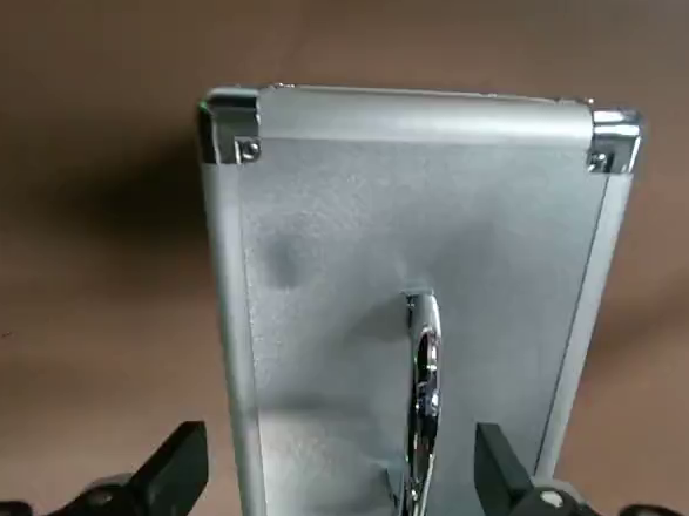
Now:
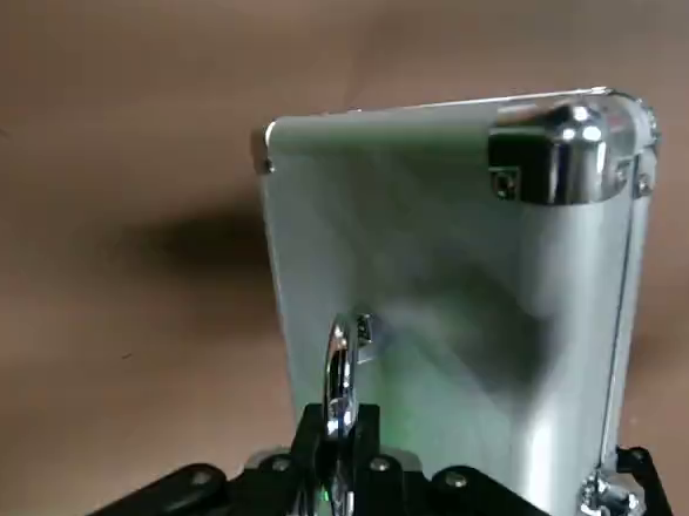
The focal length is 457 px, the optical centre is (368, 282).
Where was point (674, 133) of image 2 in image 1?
[644, 151]
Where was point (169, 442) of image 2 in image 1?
[57, 433]
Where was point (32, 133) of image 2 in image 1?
out of view
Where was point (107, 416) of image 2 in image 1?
out of view
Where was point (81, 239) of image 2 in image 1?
out of view
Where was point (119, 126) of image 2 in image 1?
out of view
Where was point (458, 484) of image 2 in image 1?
on the gripper
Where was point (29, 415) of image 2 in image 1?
out of view
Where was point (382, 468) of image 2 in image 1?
on the gripper
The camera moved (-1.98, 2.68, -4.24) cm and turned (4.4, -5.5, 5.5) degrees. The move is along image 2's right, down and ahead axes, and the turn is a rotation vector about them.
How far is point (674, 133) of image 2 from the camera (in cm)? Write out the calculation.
Match in image 1: (644, 151)
Lens distortion: small
Corrected for the turn = (644, 151) rotated by (-4.4, 5.5, -5.5) degrees = (688, 152)
Disparity in y = 152 − 133 = 19 px
Pixels from centre = 152 − 282 = -130 px
Depth = (focal length × move down − pixels from centre × move ahead) / disparity = (457 × 2.68 − (-130) × (-4.24)) / 19 = (1224.76 − 551.2) / 19 = 673.56 / 19 = 35.5 cm
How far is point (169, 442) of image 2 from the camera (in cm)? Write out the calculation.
Match in image 1: (57, 433)
Lens distortion: small
Corrected for the turn = (57, 433) rotated by (-4.4, 5.5, -5.5) degrees = (126, 490)
Disparity in y = 490 − 442 = 48 px
Pixels from centre = 490 − 282 = 208 px
Depth = (focal length × move down − pixels from centre × move ahead) / disparity = (457 × 2.68 − 208 × (-4.24)) / 48 = (1224.76 − (-881.92)) / 48 = 2106.68 / 48 = 43.9 cm
